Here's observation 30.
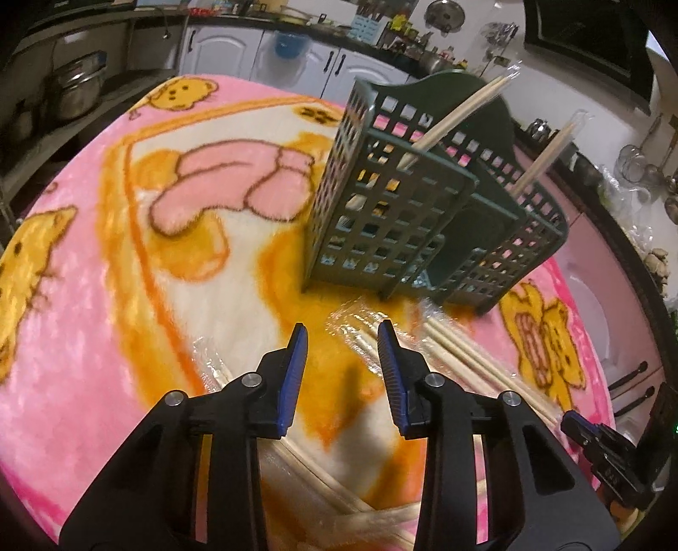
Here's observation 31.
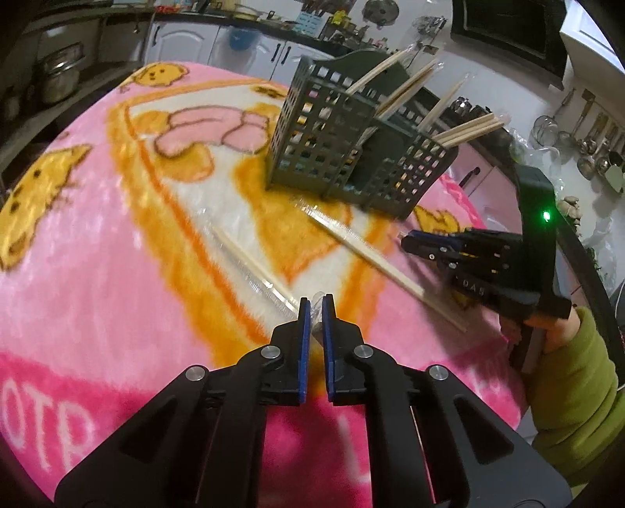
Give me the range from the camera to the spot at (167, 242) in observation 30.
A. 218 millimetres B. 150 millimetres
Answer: B. 150 millimetres
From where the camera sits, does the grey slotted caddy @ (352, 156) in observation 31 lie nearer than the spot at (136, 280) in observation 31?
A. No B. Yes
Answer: A. No
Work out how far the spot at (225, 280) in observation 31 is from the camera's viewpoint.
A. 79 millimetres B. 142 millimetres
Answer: B. 142 millimetres
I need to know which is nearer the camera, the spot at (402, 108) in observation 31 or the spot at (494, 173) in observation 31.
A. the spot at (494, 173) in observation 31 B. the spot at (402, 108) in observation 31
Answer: B. the spot at (402, 108) in observation 31
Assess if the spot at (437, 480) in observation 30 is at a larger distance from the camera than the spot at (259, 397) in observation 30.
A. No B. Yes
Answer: A. No
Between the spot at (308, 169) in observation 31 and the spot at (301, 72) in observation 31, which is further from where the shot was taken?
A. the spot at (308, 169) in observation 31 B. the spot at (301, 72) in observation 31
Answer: A. the spot at (308, 169) in observation 31
